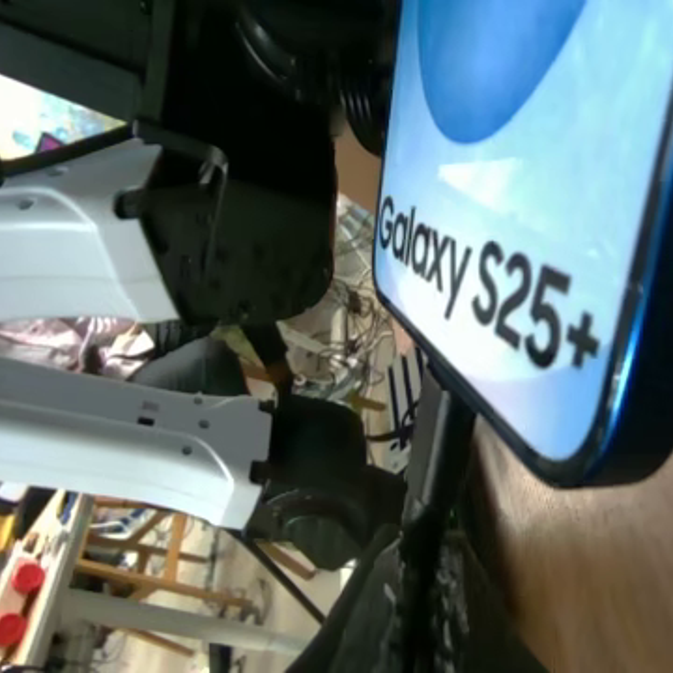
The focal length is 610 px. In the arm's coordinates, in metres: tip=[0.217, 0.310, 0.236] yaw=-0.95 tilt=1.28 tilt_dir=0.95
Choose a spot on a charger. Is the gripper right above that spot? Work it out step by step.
Charger: at (430, 458)
Spot straight below the gripper: right of the image
Gap right in the image ≈ 0.017 m (measured parallel to the ground, though from here the point appears left of the landing spot)
Gap up in the image ≈ 0.005 m
Image right, in the arm's axes = (cos(yaw), sin(yaw)) = (cos(-0.95), sin(-0.95)) = (0.582, -0.813)
Image up, in the arm's axes = (-sin(yaw), cos(yaw)) = (0.813, 0.582)
Move = gap right × image right + gap up × image up = 0.017 × (0.582, -0.813) + 0.005 × (0.813, 0.582) = (0.014, -0.011) m
Target = tip + move = (0.217, 0.310) + (0.014, -0.011) = (0.231, 0.299) m
Distance to move = √(0.014² + (-0.011)²) = 0.018 m
Lined up (within 0.02 m)? 0.018 < 0.02, so yes
